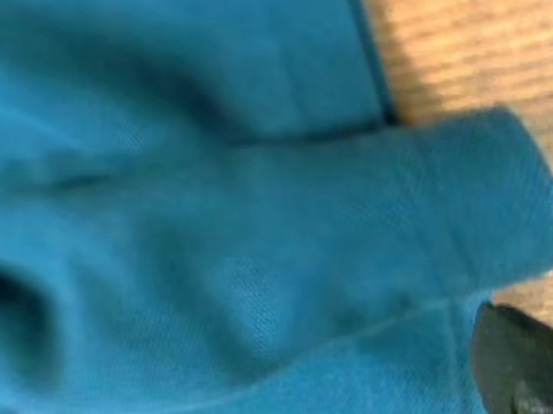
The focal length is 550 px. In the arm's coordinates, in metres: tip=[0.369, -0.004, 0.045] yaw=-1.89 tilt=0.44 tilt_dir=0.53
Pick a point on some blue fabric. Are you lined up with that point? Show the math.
Blue fabric: at (39, 114)
Spot straight below the gripper: (286, 235)
Error right in the picture ≈ -0.079 m
Error up in the picture ≈ 0.028 m
Picture right, in the arm's axes = (cos(yaw), sin(yaw)) = (cos(-1.89), sin(-1.89)) = (-0.314, -0.949)
Picture up, in the arm's axes = (-sin(yaw), cos(yaw)) = (0.949, -0.314)
Move = error right × picture right + error up × picture up = -0.079 × (-0.314, -0.949) + 0.028 × (0.949, -0.314) = (0.051, 0.066) m
New position = tip + move = (0.369, -0.004) + (0.051, 0.066) = (0.420, 0.062) m
Length of the move = √(0.051² + 0.066²) = 0.083 m
Lined up (within 0.02 m)? 0.083 ≥ 0.02, so no
